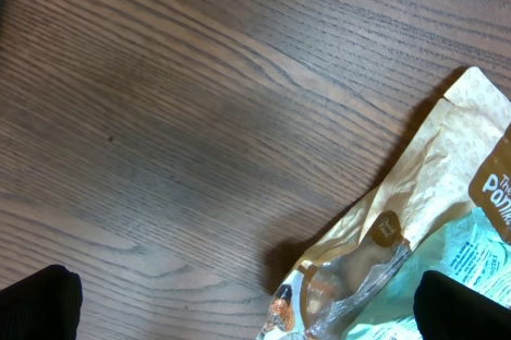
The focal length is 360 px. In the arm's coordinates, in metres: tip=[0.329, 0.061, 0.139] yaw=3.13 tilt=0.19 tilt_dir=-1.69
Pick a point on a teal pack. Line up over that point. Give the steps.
Teal pack: pixel (464, 252)
Spot straight below the gripper: (238, 154)
Offset right in the image: about 0.128 m
Offset up in the image: about -0.044 m
Image right, in the arm's axes = (cos(yaw), sin(yaw)) = (cos(3.13), sin(3.13)) = (-1.000, 0.012)
Image up, in the arm's axes = (-sin(yaw), cos(yaw)) = (-0.012, -1.000)
Move = offset right * image right + offset up * image up = 0.128 * (-1.000, 0.012) + (-0.044) * (-0.012, -1.000) = (-0.127, 0.046) m
Goal = tip + move = (0.329, 0.061) + (-0.127, 0.046) = (0.202, 0.107) m
Distance to move = sqrt((-0.127)^2 + 0.046^2) = 0.135 m
Already lined up (within 0.02 m)? 0.135 >= 0.02, so no
